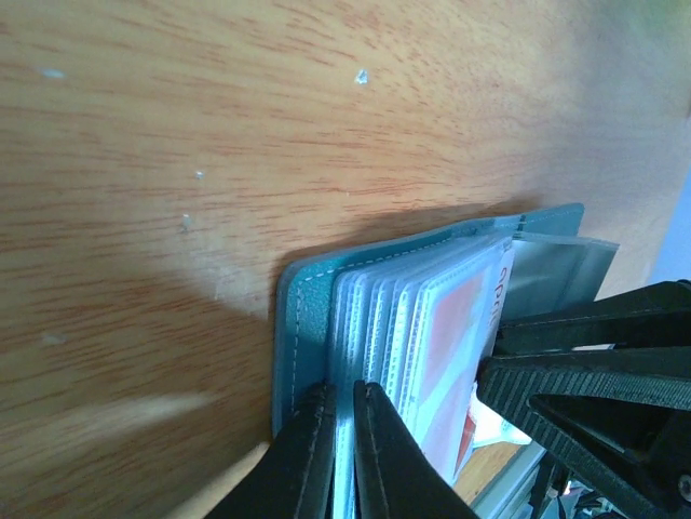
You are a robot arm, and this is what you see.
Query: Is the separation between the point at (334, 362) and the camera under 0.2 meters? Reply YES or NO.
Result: YES.
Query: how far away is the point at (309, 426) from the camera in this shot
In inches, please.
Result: 2.8
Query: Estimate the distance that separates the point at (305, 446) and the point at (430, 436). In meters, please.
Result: 0.059
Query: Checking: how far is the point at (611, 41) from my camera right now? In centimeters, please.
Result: 18.1
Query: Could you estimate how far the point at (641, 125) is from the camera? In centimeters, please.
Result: 27.3
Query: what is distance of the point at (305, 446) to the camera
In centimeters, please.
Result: 6.6
